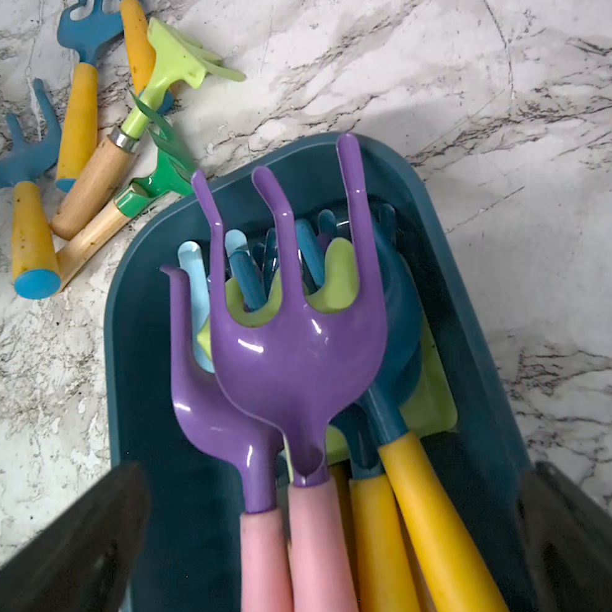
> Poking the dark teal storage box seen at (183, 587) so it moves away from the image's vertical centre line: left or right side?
Right
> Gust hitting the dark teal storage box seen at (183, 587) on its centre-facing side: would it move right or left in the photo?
Left
